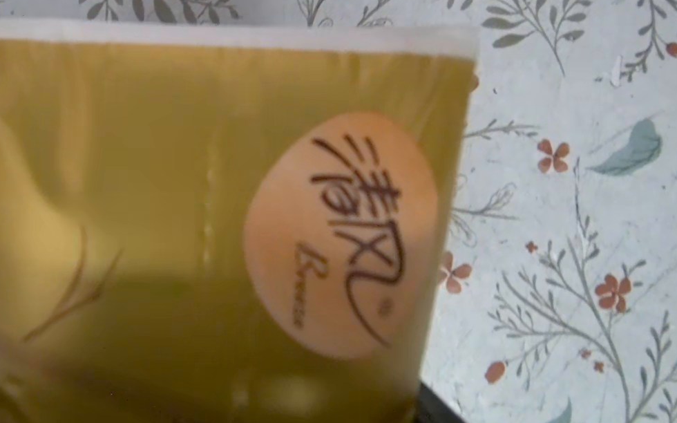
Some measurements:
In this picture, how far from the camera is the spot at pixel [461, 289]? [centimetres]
18.8 centimetres.
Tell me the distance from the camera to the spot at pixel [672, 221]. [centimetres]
20.4 centimetres.
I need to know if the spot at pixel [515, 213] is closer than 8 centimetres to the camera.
No.
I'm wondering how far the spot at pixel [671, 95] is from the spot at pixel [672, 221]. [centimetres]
4.2 centimetres.
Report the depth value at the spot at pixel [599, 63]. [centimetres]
19.3 centimetres.
